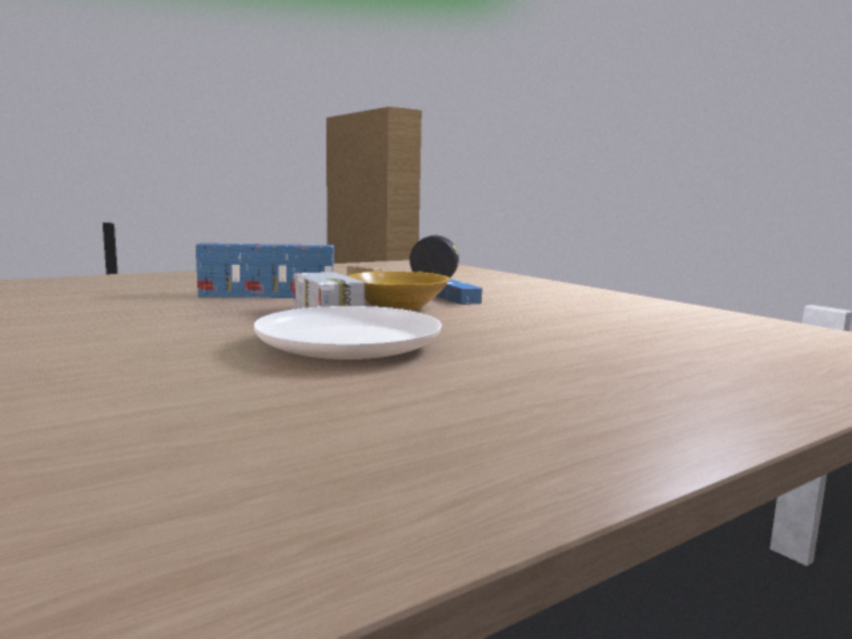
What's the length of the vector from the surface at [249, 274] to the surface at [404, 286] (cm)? 26.1
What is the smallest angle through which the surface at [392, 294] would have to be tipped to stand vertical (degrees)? 41
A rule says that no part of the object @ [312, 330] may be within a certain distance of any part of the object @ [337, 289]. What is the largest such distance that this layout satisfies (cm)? 2.6
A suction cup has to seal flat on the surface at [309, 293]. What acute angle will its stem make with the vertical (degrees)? 90
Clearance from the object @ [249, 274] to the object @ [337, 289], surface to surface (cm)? 6.6
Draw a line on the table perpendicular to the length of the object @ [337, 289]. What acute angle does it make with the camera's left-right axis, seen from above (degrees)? 29
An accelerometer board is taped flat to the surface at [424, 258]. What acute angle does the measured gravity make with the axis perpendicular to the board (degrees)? 90
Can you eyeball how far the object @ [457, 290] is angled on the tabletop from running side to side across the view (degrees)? 64
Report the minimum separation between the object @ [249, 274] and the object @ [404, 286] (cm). 4.8
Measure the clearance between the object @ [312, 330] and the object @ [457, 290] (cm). 19.9
